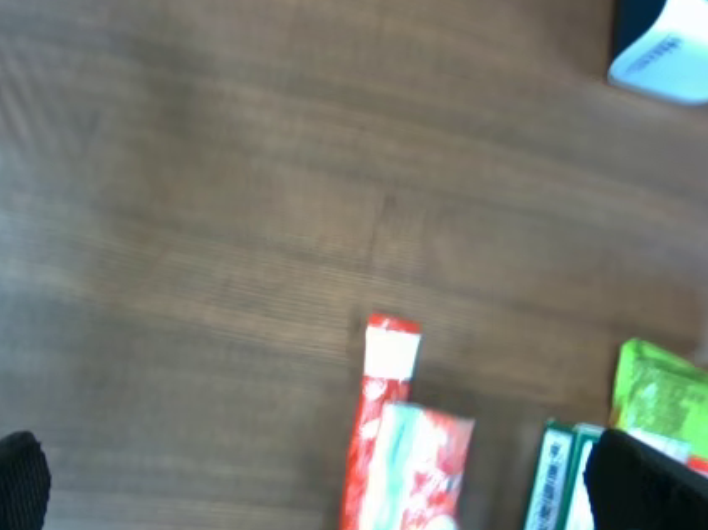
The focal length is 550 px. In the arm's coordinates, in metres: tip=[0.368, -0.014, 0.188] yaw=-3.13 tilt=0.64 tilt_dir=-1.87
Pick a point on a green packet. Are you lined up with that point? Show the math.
Green packet: at (700, 415)
Spot straight below the gripper: (232, 384)
Offset right in the picture ~ 0.274 m
Offset up in the picture ~ -0.018 m
Picture right, in the arm's axes = (cos(yaw), sin(yaw)) = (cos(-3.13), sin(-3.13)) = (-1.000, -0.012)
Picture up, in the arm's axes = (-sin(yaw), cos(yaw)) = (0.012, -1.000)
Move = offset right * picture right + offset up * picture up = 0.274 * (-1.000, -0.012) + (-0.018) * (0.012, -1.000) = (-0.274, 0.015) m
Target = tip + move = (0.368, -0.014) + (-0.274, 0.015) = (0.094, 0.001) m
Length of the move = sqrt((-0.274)**2 + 0.015**2) = 0.274 m
Lined up (within 0.02 m)? 0.274 >= 0.02, so no
